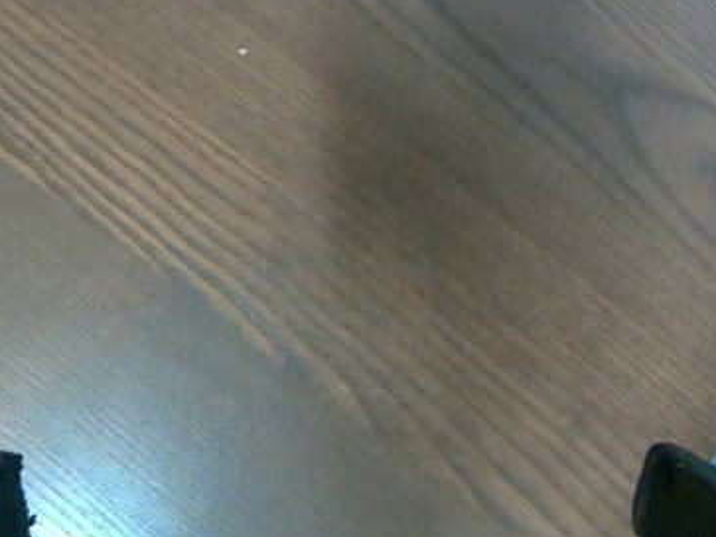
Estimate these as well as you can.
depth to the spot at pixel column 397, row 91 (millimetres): 384
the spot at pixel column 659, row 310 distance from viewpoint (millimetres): 401
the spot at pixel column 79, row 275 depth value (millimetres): 333
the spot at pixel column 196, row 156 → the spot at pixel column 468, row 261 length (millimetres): 168
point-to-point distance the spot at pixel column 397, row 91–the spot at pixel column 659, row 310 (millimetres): 208
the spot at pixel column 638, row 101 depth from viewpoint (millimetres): 418
